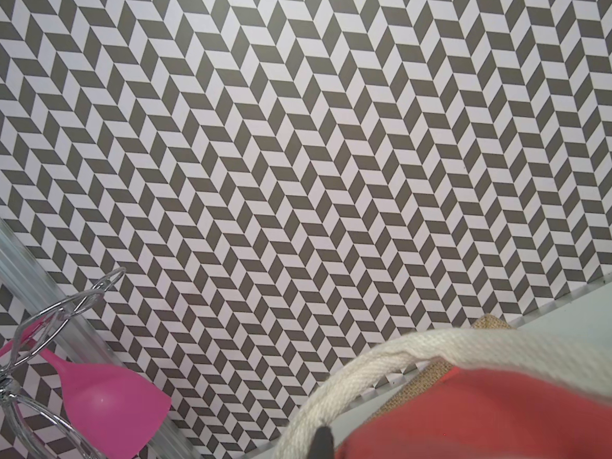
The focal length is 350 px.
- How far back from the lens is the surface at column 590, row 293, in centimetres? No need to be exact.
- Roughly 47cm.
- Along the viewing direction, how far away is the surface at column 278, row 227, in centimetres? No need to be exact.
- I'd say 46cm.
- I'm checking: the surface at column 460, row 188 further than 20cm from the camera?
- Yes.
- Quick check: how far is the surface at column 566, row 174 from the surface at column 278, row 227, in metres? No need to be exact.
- It comes to 0.38m.
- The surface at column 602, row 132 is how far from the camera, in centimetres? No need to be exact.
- About 43cm from the camera.
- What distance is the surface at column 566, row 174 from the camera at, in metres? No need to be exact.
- It's about 0.44m away.
